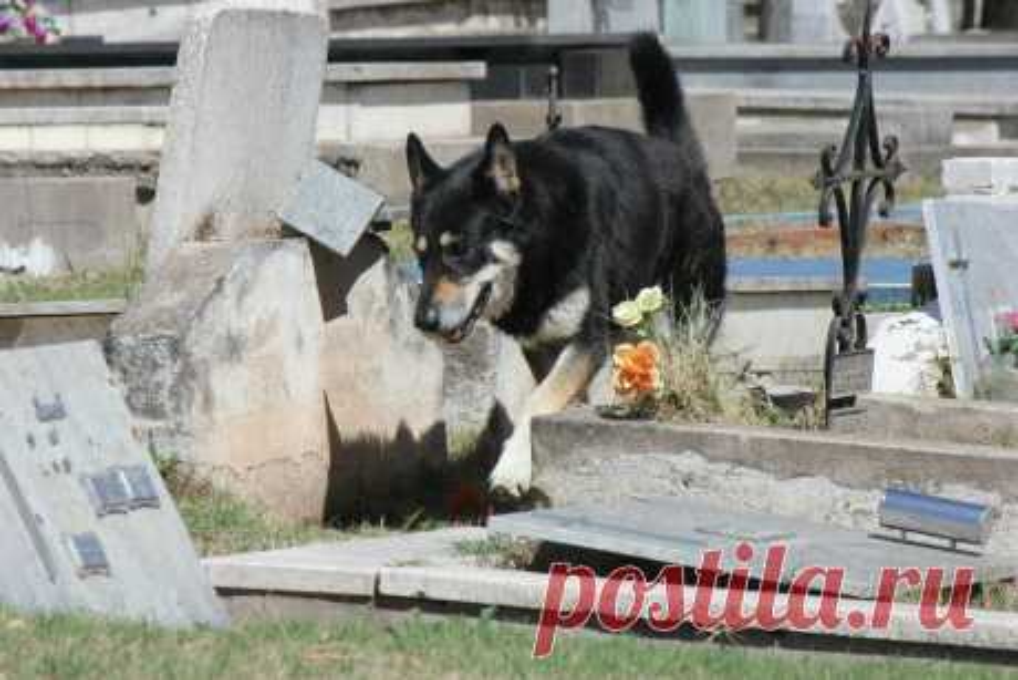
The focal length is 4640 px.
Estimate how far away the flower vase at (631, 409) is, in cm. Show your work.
Edges: (596, 413), (659, 402)
Physical span ~ 22.0 cm
Apparent span = sqrt((659 - 596)**2 + (413 - 402)**2) = 64 px
Distance = focal length * physical span / apparent span = 4640 * 22.0 / 64 = 1595.0 cm
